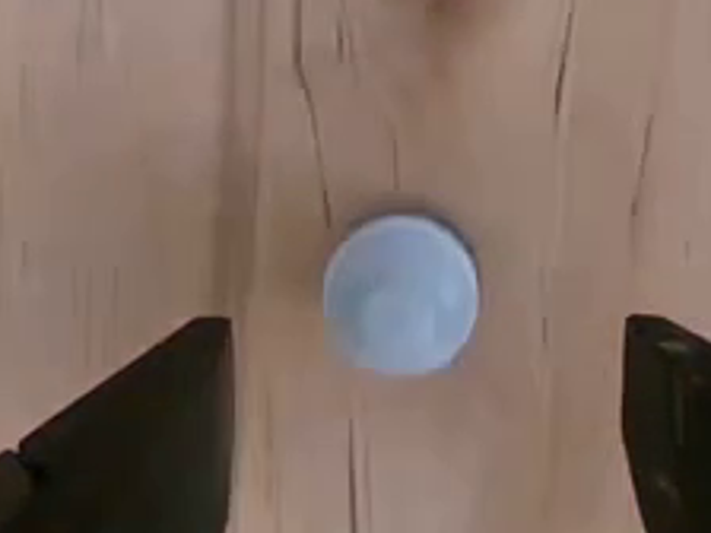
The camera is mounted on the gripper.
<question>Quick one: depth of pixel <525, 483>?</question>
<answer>In camera coordinates, pixel <525, 483> has a depth of 15.0 cm.</answer>
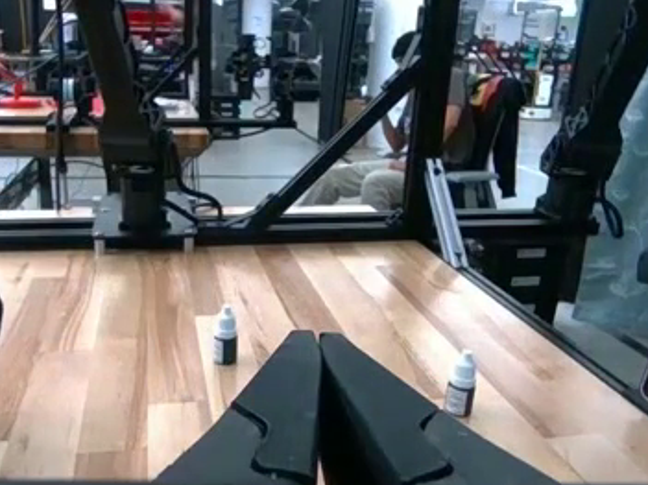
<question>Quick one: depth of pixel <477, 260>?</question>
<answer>In camera coordinates, pixel <477, 260> has a depth of 87.3 cm.</answer>
